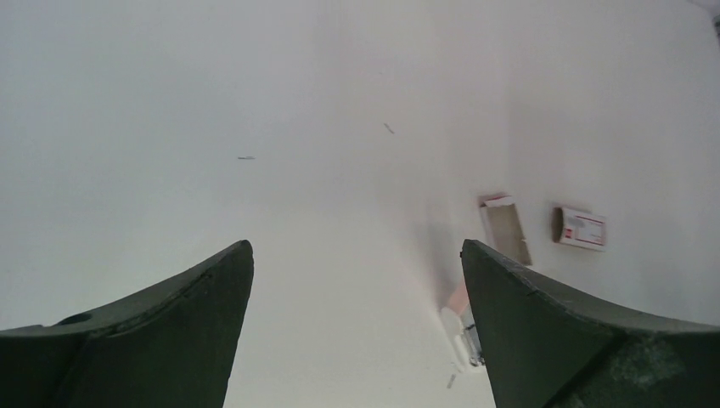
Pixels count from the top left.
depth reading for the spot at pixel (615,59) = 51.4cm
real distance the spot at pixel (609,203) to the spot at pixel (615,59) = 22.9cm
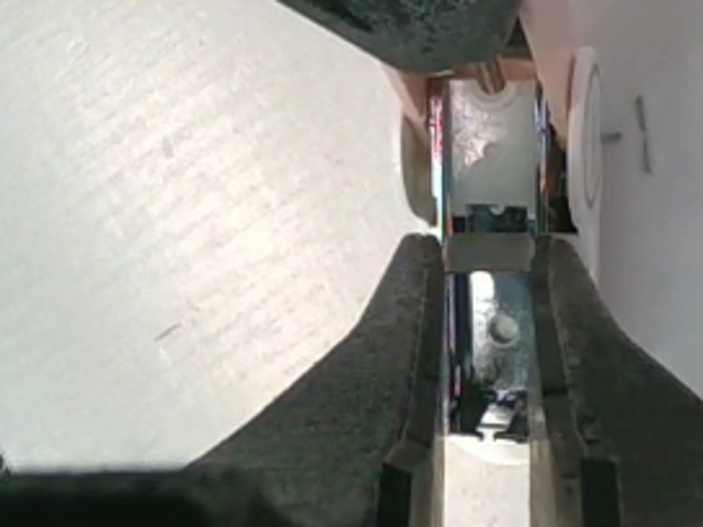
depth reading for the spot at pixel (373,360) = 10.1cm
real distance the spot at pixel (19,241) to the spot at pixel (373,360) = 12.5cm
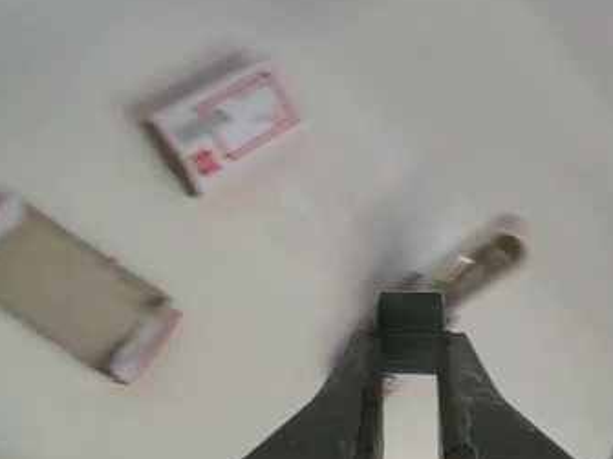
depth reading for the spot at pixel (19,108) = 33.7cm
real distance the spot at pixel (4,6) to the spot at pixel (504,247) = 23.1cm
